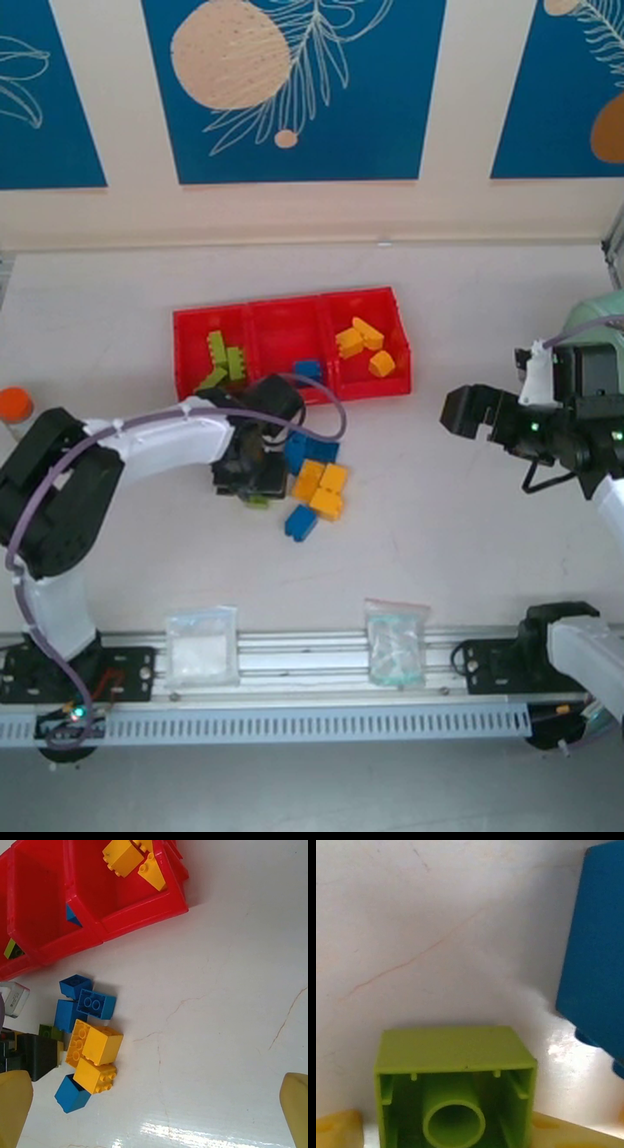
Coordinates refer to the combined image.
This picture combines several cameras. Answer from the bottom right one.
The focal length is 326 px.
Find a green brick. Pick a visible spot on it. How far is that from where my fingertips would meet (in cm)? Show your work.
Where the fingertips would meet: pixel (432, 1125), depth ≈ 9.4 cm
Green brick: pixel (451, 1045), depth ≈ 7.2 cm
Forward = object depth − fingertip depth = 7.2 − 9.4 = -2.2 cm
Right of the fingertips ≈ 0.4 cm
Down from the fingertips ≈ -2.6 cm
Total distance = √(forward² + right² + down²) = √((-2.2)² + 0.4² + (-2.6)²) = 3.4 cm
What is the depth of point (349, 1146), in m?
0.082
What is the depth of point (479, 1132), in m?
0.070
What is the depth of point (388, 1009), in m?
0.081
